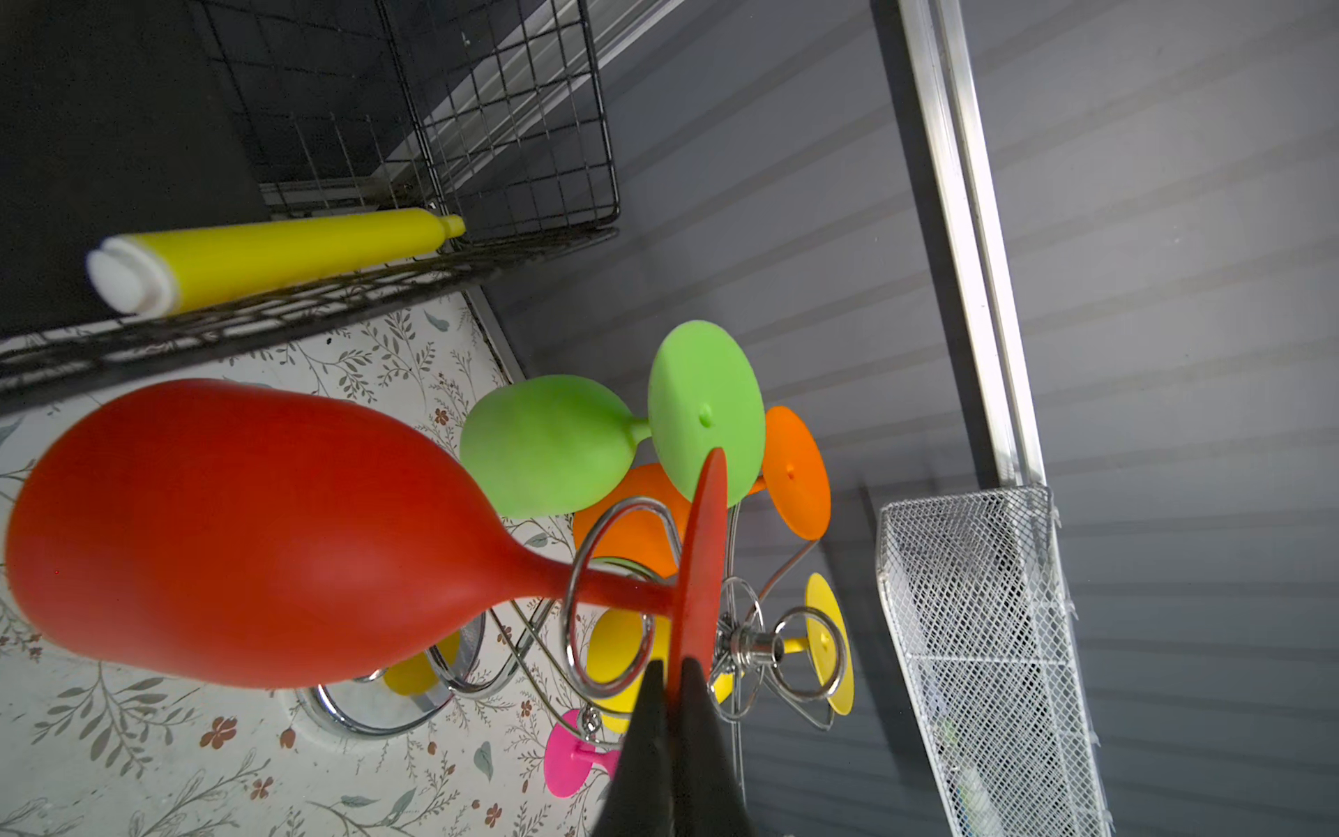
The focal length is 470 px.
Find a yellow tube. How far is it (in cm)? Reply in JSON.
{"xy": [174, 271], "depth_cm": 9.8}
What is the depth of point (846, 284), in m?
0.390
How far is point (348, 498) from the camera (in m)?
0.111
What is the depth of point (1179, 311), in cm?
31.1
